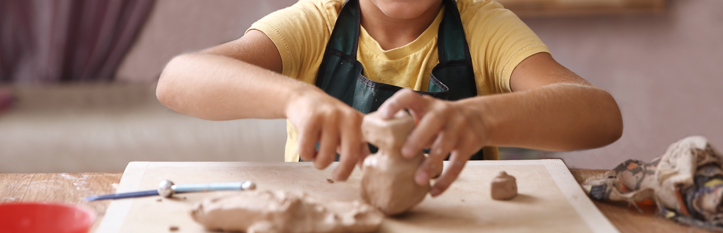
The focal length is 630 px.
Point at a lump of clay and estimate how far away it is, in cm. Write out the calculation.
Pixel: (390, 165)
Endpoints: (385, 119), (395, 213)
Size in the image = √((395 - 385)² + (213 - 119)²) = 95 px
True size ≈ 8.2 cm
Distance = focal length · true size / size in the image = 630 · 8.2 / 95 = 54.4 cm
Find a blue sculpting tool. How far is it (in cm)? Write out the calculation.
Pixel: (178, 188)
Endpoints: (85, 198), (254, 184)
Size in the image = √((254 - 85)² + (198 - 184)²) = 170 px
True size ≈ 16.3 cm
Distance = focal length · true size / size in the image = 630 · 16.3 / 170 = 60.4 cm
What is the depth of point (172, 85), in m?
0.724
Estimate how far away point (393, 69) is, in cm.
87.6
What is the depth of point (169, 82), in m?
0.727
